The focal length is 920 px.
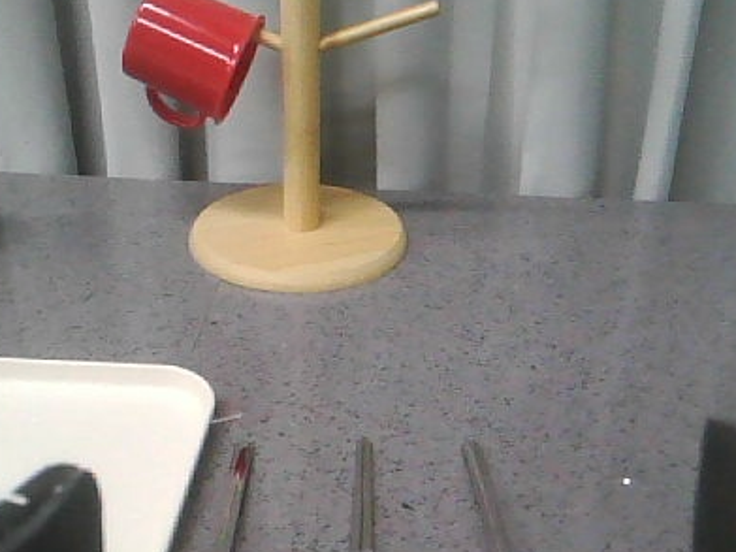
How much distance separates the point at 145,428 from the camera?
1.505 feet

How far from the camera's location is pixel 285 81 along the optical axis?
58.7cm

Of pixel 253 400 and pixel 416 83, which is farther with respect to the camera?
pixel 416 83

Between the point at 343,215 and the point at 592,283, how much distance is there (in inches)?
7.05

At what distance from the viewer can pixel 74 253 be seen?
2.024 ft

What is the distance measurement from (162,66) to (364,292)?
183 mm

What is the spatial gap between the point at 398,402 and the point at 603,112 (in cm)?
33.0

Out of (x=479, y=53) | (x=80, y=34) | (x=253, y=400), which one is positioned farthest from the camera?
(x=80, y=34)

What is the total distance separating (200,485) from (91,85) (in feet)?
1.416

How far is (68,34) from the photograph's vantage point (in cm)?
74.2

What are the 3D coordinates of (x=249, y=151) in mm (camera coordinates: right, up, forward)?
(-91, 96, 714)

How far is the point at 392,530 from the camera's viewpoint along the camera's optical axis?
40.7 cm

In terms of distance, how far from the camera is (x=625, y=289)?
599mm

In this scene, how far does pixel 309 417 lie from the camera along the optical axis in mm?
473

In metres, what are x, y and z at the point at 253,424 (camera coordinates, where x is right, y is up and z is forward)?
(-0.058, -0.075, 0.467)

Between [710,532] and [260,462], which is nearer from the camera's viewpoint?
[710,532]

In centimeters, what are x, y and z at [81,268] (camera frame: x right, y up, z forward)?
(-18.3, 0.5, 60.0)

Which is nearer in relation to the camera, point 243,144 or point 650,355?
point 650,355

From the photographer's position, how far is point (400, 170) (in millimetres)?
725

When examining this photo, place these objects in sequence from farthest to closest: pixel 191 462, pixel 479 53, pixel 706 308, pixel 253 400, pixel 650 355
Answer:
pixel 479 53 > pixel 706 308 > pixel 650 355 > pixel 253 400 > pixel 191 462

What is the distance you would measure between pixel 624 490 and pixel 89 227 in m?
0.404

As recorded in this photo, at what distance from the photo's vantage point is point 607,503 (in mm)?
424

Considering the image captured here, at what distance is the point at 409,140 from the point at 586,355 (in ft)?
0.835
